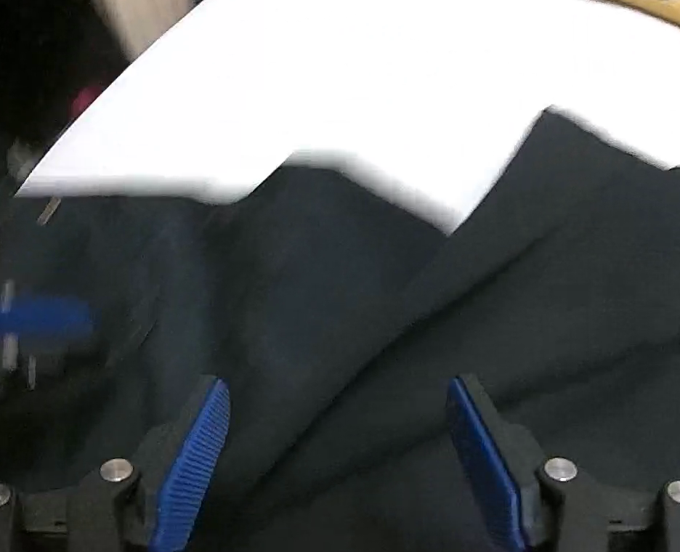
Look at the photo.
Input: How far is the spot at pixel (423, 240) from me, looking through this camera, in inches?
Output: Depth: 10.9 inches.
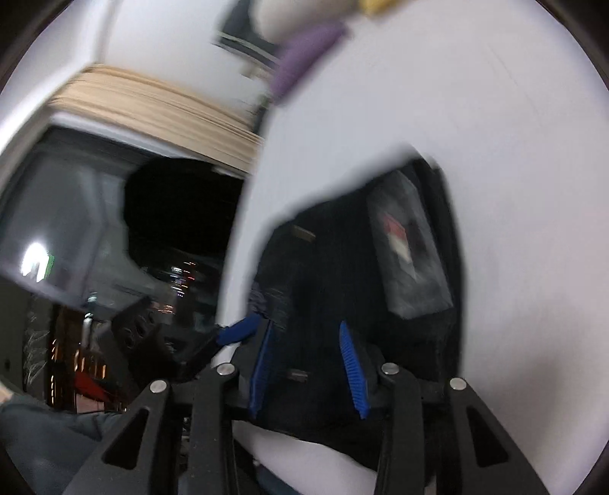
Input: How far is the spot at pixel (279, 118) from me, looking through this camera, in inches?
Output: Depth: 29.9 inches.
